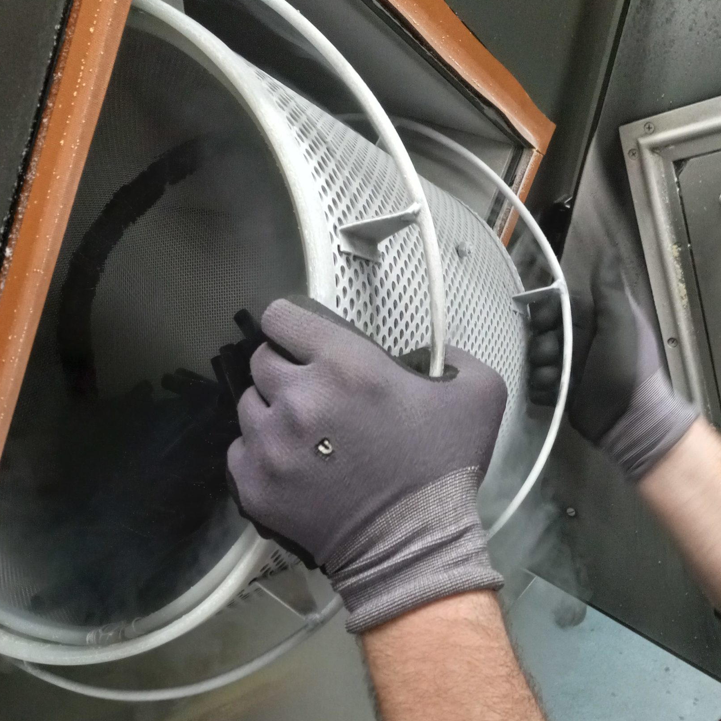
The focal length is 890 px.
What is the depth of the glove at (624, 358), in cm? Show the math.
Edges: (540, 299), (642, 477)
Actual span ≈ 16.7 cm
Apparent span = √((642 − 540)² + (477 − 299)²) = 205 px
Depth = focal length × actual span ÷ apparent span = 890 × 16.7 ÷ 205 = 72.5 cm
